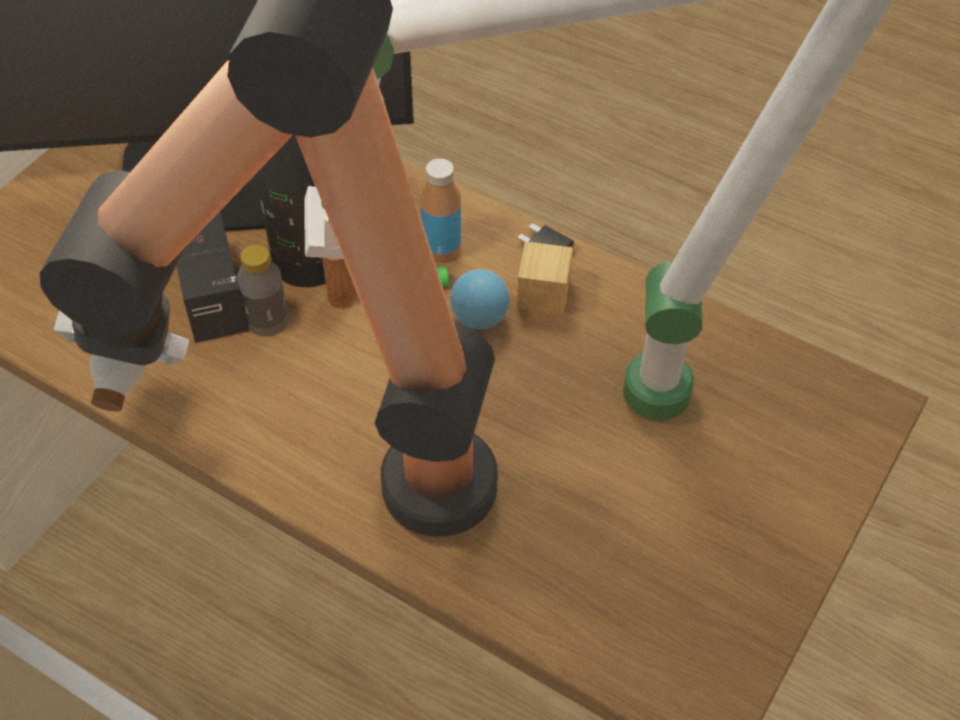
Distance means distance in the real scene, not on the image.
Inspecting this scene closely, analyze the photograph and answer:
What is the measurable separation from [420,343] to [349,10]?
0.323 m

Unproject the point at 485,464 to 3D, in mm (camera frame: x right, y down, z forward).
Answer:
(6, 106, 1333)

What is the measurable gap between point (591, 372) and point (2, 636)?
2.190 feet

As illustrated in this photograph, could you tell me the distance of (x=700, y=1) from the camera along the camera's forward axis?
1010 mm

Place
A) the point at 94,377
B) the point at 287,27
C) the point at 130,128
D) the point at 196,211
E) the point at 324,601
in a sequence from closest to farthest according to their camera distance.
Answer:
the point at 287,27 → the point at 196,211 → the point at 94,377 → the point at 130,128 → the point at 324,601

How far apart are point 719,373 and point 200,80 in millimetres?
673

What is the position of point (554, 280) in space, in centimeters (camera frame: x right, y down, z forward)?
(8.3, -8.9, 145.9)

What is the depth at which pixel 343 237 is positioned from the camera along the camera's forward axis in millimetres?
1032

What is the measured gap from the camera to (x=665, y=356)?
1.342 m

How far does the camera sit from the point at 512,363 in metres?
1.456

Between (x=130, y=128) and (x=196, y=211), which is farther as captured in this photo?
(x=130, y=128)

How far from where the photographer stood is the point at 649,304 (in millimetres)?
1290

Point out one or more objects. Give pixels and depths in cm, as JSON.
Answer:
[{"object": "cylinder", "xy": [338, 283], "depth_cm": 146.8}]

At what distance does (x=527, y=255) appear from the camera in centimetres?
148.2

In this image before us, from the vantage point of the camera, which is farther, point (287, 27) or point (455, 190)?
point (455, 190)

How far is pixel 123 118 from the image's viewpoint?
4.999 feet

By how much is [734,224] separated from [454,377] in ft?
0.944

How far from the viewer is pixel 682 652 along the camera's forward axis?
4.088 feet
